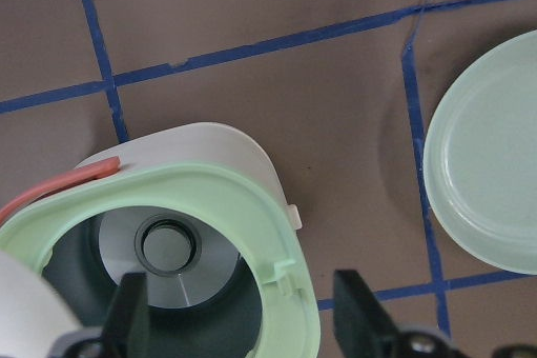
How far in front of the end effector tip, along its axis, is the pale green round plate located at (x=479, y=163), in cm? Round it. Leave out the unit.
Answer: 23
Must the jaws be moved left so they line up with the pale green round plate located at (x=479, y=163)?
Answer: no
